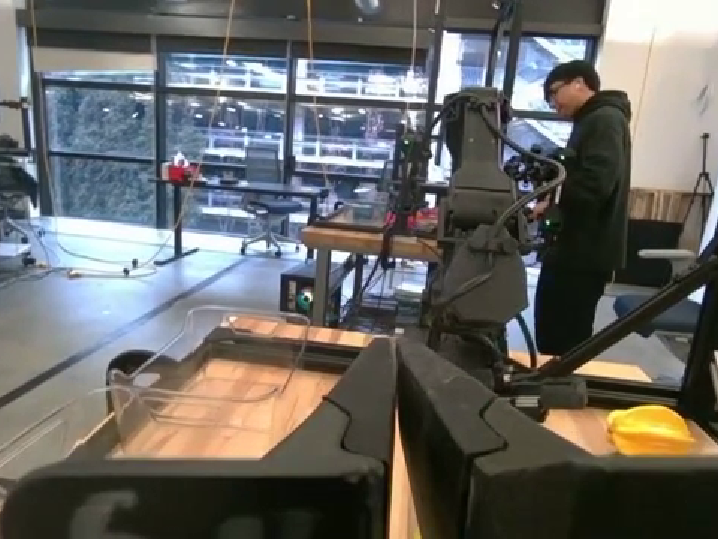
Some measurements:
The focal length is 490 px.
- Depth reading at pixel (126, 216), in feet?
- About 16.3 feet from the camera.
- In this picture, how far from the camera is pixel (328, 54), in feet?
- Around 14.5 feet.
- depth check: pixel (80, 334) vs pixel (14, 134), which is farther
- Pixel (14, 134) is the farther one.
